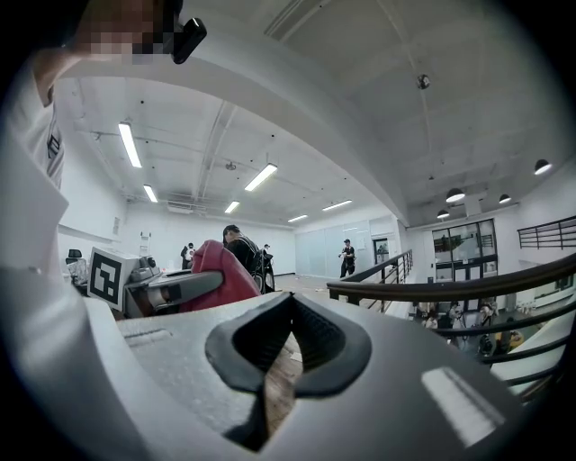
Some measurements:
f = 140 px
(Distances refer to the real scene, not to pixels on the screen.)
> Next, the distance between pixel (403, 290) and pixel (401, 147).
About 3817 mm.
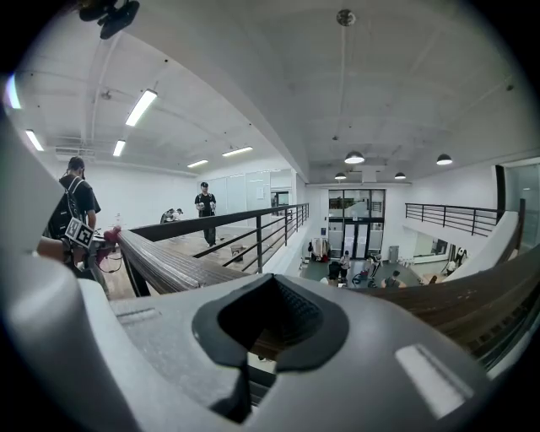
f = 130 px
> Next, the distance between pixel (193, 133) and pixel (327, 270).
About 8339 mm.
